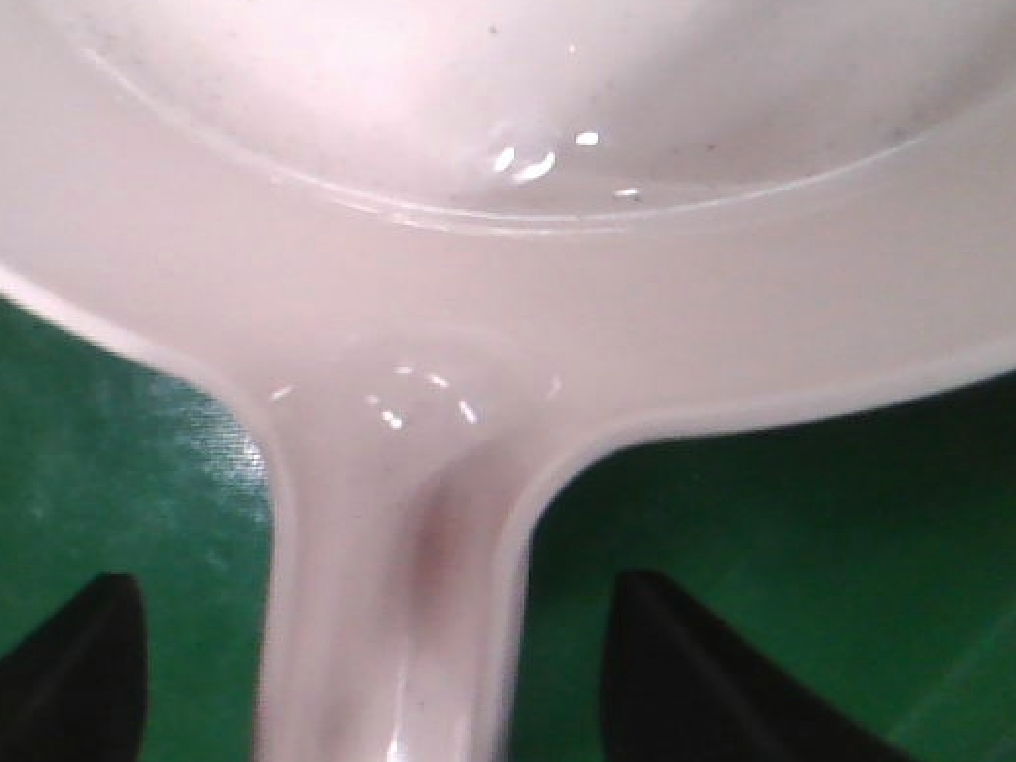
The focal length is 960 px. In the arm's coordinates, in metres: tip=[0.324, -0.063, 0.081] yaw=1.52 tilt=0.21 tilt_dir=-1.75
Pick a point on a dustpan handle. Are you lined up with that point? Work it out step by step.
Dustpan handle: pixel (380, 755)
Going straight down, the gripper lands at: (385, 639)
Gap right in the picture ≈ 0.002 m
Gap up in the picture ≈ -0.007 m
Picture right, in the arm's axes = (cos(yaw), sin(yaw)) = (cos(1.52), sin(1.52)) = (0.051, 0.999)
Picture up, in the arm's axes = (-sin(yaw), cos(yaw)) = (-0.999, 0.051)
Move = gap right × picture right + gap up × picture up = 0.002 × (0.051, 0.999) + (-0.007) × (-0.999, 0.051) = (0.007, 0.002) m
Target = tip + move = (0.324, -0.063) + (0.007, 0.002) = (0.331, -0.061) m
Length of the move = √(0.007² + 0.002²) = 0.007 m
Lined up (within 0.02 m)? 0.007 < 0.02, so yes
